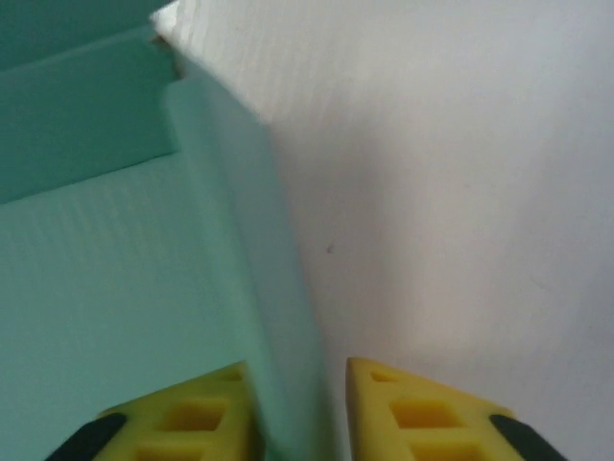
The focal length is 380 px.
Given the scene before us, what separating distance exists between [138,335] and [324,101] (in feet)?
0.259

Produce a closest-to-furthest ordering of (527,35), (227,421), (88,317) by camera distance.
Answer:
1. (227,421)
2. (527,35)
3. (88,317)

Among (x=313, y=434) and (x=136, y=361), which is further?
(x=136, y=361)

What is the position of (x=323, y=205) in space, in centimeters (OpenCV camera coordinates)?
(0.4, -0.6, 9.1)

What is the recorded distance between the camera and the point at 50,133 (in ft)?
0.256

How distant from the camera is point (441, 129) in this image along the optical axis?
8.7 cm

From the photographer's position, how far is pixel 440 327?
0.306 feet

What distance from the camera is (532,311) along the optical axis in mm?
91

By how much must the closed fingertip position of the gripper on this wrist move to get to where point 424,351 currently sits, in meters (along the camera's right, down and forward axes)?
(0.028, -0.005, 0.001)

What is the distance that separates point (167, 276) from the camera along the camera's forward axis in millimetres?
100

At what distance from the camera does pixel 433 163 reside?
88 millimetres

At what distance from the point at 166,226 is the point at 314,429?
0.204 feet

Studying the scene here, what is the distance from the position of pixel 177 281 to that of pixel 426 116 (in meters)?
0.076

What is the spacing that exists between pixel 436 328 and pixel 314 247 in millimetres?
37

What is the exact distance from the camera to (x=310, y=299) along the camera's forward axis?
3.75 inches

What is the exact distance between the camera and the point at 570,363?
0.092 meters

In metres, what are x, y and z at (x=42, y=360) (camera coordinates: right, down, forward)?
(-0.076, 0.037, 0.105)

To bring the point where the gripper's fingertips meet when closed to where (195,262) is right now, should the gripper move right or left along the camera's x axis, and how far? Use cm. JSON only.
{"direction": "left", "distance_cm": 3.1}

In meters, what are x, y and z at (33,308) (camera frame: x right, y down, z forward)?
(-0.077, 0.022, 0.103)

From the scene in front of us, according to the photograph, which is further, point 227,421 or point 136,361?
point 136,361

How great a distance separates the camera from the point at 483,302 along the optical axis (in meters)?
0.091

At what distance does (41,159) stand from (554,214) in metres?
0.120

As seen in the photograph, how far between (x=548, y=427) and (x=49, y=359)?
13.6 cm

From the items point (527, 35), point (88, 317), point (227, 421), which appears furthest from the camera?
point (88, 317)

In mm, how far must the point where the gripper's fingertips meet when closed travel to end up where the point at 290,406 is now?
35

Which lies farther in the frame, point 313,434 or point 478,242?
point 478,242
